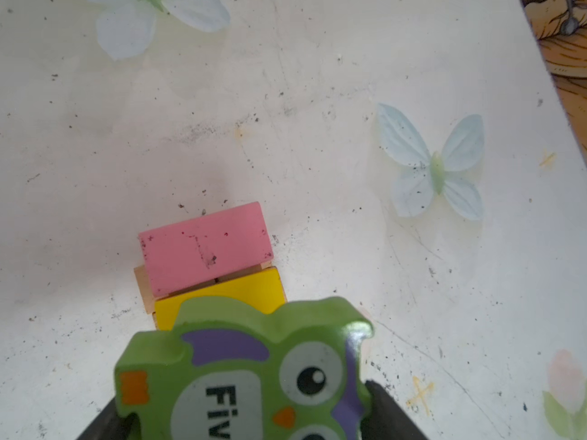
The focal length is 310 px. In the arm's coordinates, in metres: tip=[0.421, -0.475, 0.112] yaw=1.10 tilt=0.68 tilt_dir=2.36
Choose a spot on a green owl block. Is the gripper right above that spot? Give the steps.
Green owl block: pixel (240, 394)
Going straight down, the gripper lands at: (247, 408)
Gap right in the picture ≈ -0.005 m
Gap up in the picture ≈ 0.008 m
Picture right, in the arm's axes = (cos(yaw), sin(yaw)) = (cos(1.10), sin(1.10)) = (0.454, 0.891)
Picture up, in the arm's axes = (-sin(yaw), cos(yaw)) = (-0.891, 0.454)
Move = gap right × picture right + gap up × picture up = -0.005 × (0.454, 0.891) + 0.008 × (-0.891, 0.454) = (-0.009, -0.001) m
New position = tip + move = (0.421, -0.475) + (-0.009, -0.001) = (0.412, -0.476) m
Distance to move = √((-0.009)² + (-0.001)²) = 0.009 m
Lined up (within 0.02 m)? 0.009 < 0.02, so yes
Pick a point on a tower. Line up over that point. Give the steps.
Tower: pixel (202, 262)
Going straight down, the gripper lands at: (247, 408)
Gap right in the picture ≈ -0.010 m
Gap up in the picture ≈ 0.046 m
Picture right, in the arm's axes = (cos(yaw), sin(yaw)) = (cos(1.10), sin(1.10)) = (0.454, 0.891)
Picture up, in the arm's axes = (-sin(yaw), cos(yaw)) = (-0.891, 0.454)
Move = gap right × picture right + gap up × picture up = -0.010 × (0.454, 0.891) + 0.046 × (-0.891, 0.454) = (-0.046, 0.012) m
New position = tip + move = (0.421, -0.475) + (-0.046, 0.012) = (0.375, -0.463) m
Distance to move = √((-0.046)² + 0.012²) = 0.048 m
Already lined up (within 0.02 m)? 0.048 ≥ 0.02, so no
